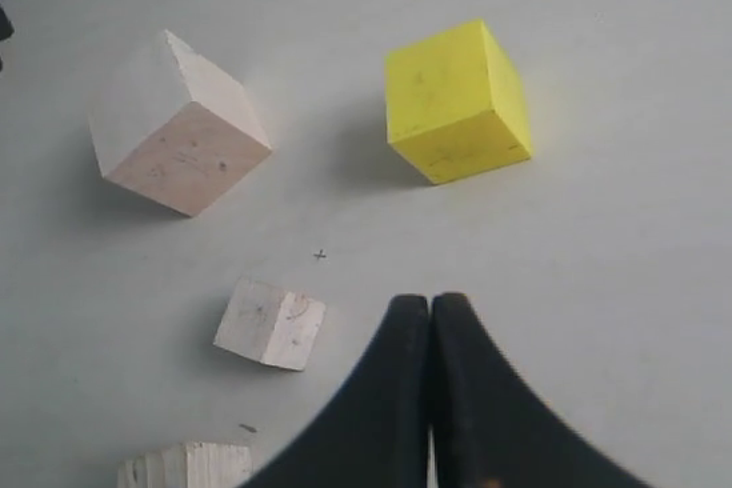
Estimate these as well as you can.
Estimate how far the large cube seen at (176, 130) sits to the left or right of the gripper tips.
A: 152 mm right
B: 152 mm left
B
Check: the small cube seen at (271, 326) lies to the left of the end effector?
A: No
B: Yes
B
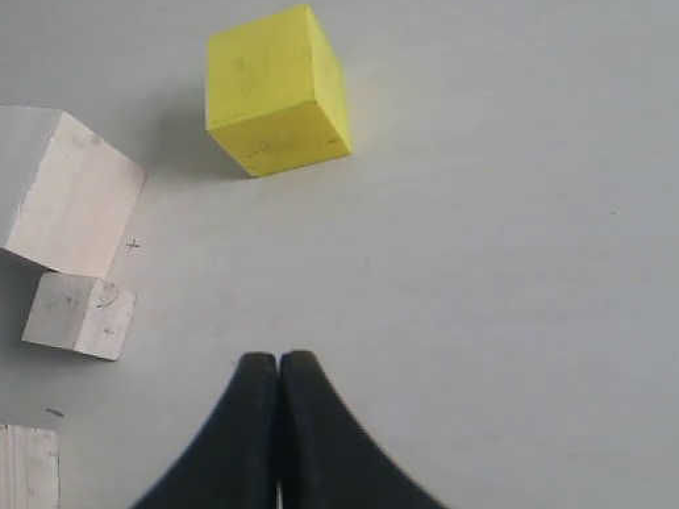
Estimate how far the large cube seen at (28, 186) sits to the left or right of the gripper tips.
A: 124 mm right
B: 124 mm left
B
